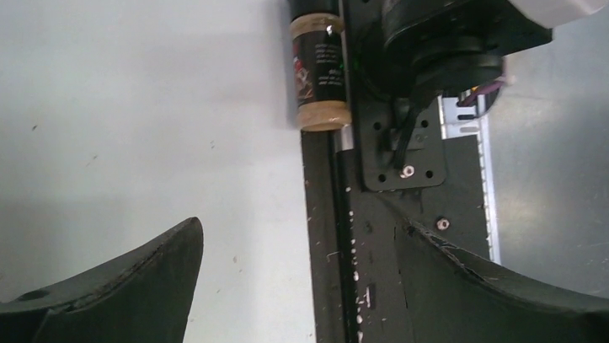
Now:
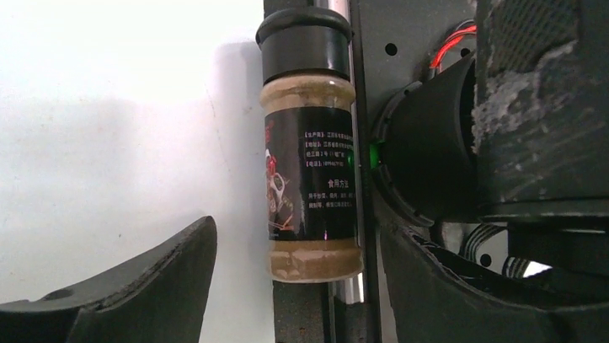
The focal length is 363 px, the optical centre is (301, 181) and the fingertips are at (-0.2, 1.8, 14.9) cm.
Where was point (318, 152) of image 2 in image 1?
[323, 55]
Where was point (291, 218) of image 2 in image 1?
[311, 90]
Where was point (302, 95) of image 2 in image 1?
[314, 25]
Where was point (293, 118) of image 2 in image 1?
[309, 37]
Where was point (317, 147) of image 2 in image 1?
[323, 52]
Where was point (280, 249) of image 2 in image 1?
[305, 108]
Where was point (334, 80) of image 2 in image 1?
[331, 16]
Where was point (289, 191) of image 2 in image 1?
[309, 77]
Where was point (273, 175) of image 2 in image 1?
[299, 70]
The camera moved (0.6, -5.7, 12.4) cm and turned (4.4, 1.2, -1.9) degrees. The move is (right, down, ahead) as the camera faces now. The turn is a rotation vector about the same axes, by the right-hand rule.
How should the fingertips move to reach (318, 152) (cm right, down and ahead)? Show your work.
Match in image 1: (323, 55)
Lens distortion: small
Without the rotation = (323, 55) rotated by (-4.4, -1.2, 1.9) degrees = (319, 86)
Parallax in y = 86 - 152 = -66 px
Pixels from centre = 86 - 181 = -95 px
Depth = (focal length * move down - pixels from centre * move ahead) / parallax = (363 * (-5.7) - (-95) * 12.4) / (-66) = (-2069.1 - (-1178)) / (-66) = -891.1 / (-66) = 13.5 cm
Right of the camera = (x - centre x) * depth / focal length = (318 - 301) * 13.5 / 363 = 0.6 cm
Down from the camera = (y - centre y) * depth / focal length = (152 - 181) * 13.5 / 363 = -1.1 cm
Offset = (right, down, depth) - fingertips = (0.6, -1.1, 13.5) - (-0.2, 1.8, 14.9) = (0.8, -2.9, -1.4) cm
If I closed now, would that point be between the fingertips? no
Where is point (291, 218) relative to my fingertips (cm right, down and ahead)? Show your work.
Match in image 1: (311, 90)
Lens distortion: small
Without the rotation = (311, 90) rotated by (-4.4, -1.2, 1.9) degrees = (306, 119)
Parallax in y = 119 - 218 = -99 px
Pixels from centre = 119 - 181 = -62 px
Depth = (focal length * move down - pixels from centre * move ahead) / parallax = (363 * (-5.7) - (-62) * 12.4) / (-99) = (-2069.1 - (-768.8)) / (-99) = -1300.3 / (-99) = 13.1 cm
Right of the camera = (x - centre x) * depth / focal length = (291 - 301) * 13.1 / 363 = -0.4 cm
Down from the camera = (y - centre y) * depth / focal length = (218 - 181) * 13.1 / 363 = 1.3 cm
Offset = (right, down, depth) - fingertips = (-0.4, 1.3, 13.1) - (-0.2, 1.8, 14.9) = (-0.2, -0.5, -1.8) cm
If I closed now, would that point be between the fingertips? maybe
